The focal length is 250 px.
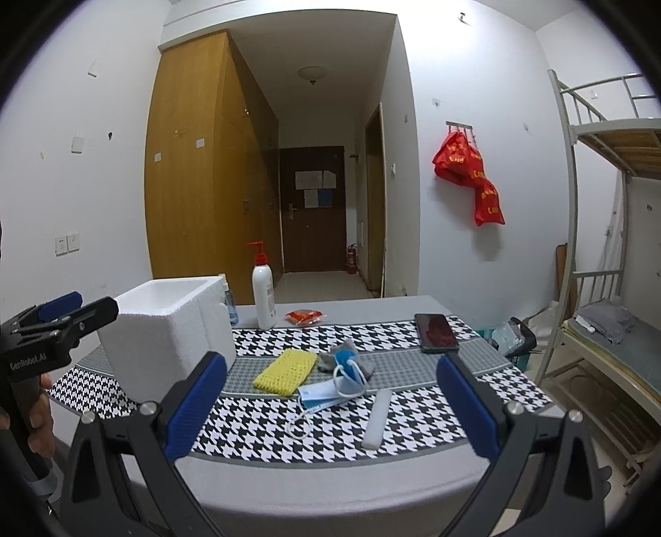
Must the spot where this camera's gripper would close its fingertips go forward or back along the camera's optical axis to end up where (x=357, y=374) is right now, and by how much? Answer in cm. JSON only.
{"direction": "forward", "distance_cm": 18.4}

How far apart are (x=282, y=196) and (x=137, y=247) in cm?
278.1

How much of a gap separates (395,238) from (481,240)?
694mm

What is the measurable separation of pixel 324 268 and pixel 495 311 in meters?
2.943

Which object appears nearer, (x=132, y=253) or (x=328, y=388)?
(x=328, y=388)

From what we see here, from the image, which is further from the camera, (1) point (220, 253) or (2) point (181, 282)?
(1) point (220, 253)

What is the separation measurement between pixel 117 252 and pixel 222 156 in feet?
3.124

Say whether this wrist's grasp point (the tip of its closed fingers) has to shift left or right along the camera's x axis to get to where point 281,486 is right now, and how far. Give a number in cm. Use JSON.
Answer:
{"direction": "left", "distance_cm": 5.2}

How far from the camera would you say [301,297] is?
299.5 centimetres

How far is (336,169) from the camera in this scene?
3.748m

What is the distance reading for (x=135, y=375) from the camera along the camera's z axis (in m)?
0.271

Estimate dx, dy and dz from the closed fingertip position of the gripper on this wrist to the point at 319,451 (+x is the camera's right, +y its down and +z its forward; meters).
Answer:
(-0.014, 0.162, 0.119)

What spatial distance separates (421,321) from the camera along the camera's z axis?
54.6cm

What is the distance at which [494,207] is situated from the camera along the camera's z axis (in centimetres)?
129.2

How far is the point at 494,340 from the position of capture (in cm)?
148.8

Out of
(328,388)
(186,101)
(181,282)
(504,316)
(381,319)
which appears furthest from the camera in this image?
(504,316)

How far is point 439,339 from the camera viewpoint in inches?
18.18

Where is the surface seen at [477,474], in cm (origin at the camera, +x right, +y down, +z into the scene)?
(16.1, 21.1, 18.0)

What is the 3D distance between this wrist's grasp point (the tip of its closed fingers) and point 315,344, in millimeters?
382

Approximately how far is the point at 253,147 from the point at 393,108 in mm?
1442

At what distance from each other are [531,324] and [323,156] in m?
3.610

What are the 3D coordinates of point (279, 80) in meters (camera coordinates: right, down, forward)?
(-0.580, -2.256, 2.137)

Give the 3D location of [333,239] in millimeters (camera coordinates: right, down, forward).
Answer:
(47, -675, 4051)

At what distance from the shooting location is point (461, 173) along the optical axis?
4.034 ft

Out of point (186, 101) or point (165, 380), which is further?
point (186, 101)

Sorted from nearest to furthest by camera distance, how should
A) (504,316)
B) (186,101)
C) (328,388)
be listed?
1. (328,388)
2. (186,101)
3. (504,316)

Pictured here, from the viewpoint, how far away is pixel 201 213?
1.446 m
